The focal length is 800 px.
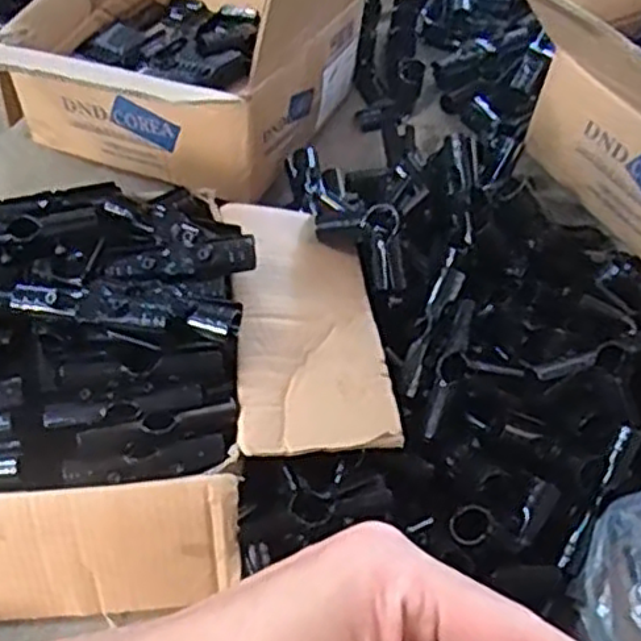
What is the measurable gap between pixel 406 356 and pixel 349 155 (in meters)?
0.37

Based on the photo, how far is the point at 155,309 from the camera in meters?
0.64

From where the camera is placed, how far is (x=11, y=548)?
631 mm

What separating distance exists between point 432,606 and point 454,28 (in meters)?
1.01

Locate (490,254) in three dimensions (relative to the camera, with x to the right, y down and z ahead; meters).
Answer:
(0.163, -0.063, 0.800)

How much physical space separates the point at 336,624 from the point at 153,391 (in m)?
0.45

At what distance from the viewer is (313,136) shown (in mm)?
990

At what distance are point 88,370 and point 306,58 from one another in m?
0.43

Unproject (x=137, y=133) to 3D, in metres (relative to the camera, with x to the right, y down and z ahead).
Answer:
(-0.201, -0.204, 0.874)

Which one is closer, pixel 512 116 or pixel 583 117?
pixel 583 117

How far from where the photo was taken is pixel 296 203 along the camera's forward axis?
2.856ft

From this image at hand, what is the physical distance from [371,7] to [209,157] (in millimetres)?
360

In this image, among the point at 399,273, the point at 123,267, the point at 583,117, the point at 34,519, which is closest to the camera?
the point at 34,519

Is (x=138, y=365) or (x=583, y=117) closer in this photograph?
(x=138, y=365)

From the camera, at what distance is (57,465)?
0.62m

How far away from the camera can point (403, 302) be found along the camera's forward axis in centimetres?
77.4

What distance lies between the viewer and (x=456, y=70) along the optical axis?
3.436 feet

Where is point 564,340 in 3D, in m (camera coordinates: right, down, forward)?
(0.214, 0.019, 0.736)

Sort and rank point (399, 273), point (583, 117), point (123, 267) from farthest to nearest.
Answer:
point (583, 117) → point (399, 273) → point (123, 267)

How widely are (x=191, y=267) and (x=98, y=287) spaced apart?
0.282 feet

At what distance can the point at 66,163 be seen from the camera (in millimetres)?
957

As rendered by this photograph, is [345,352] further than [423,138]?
No

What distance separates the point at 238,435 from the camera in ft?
2.15
